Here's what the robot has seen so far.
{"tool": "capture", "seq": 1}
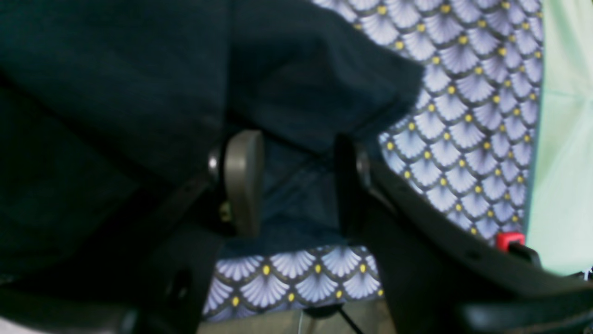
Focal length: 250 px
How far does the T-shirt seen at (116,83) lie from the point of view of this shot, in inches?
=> 4.2
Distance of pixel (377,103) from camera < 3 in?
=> No.
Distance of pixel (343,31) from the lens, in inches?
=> 5.1
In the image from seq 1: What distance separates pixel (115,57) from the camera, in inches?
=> 4.2
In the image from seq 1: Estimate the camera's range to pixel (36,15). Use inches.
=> 3.8
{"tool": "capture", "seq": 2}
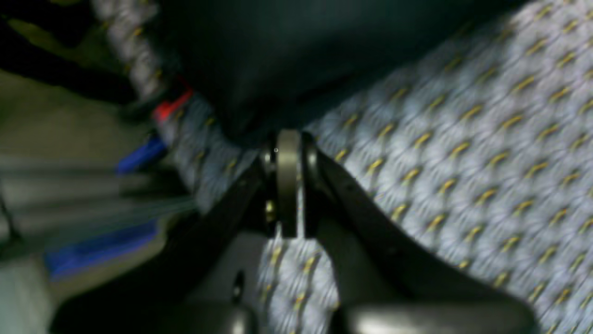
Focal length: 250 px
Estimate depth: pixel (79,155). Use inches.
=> 36.9
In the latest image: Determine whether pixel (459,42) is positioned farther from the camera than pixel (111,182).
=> No.
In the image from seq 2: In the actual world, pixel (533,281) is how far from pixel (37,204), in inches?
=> 14.6
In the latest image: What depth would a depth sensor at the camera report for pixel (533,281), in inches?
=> 7.3
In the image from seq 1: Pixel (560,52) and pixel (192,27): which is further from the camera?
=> pixel (560,52)
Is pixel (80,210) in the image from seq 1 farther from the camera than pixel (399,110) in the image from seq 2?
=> No.
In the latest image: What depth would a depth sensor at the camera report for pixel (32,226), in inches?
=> 6.9
